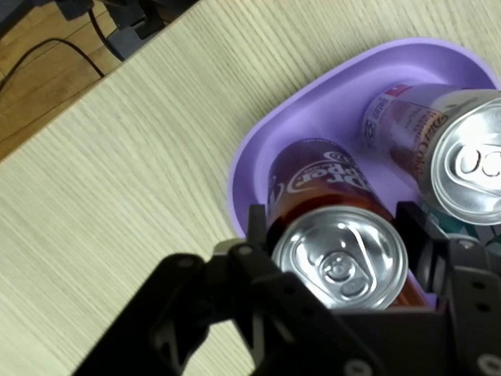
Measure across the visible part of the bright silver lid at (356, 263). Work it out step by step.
True span ≈ 5.0 cm
Opposite edges: (300, 217), (396, 296)
Apparent span = √((396 − 300)² + (296 − 217)²) = 124 px
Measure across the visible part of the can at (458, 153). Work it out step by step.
True span ≈ 5.3 cm
Opposite edges: (443, 211), (476, 89)
Apparent span = √((476 − 443)² + (211 − 89)²) = 126 px
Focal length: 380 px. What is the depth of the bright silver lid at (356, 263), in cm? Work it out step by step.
Distance = focal length × true span / apparent span = 380 × 5.0 / 124 = 15.3 cm
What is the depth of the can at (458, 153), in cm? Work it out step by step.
Distance = focal length × true span / apparent span = 380 × 5.3 / 126 = 16.0 cm
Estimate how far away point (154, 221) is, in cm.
28.3
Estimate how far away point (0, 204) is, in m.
0.278
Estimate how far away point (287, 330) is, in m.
0.081
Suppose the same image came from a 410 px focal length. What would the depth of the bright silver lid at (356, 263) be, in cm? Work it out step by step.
Distance = focal length × true span / apparent span = 410 × 5.0 / 124 = 16.5 cm
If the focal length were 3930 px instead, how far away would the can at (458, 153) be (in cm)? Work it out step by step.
Distance = focal length × true span / apparent span = 3930 × 5.3 / 126 = 165.3 cm
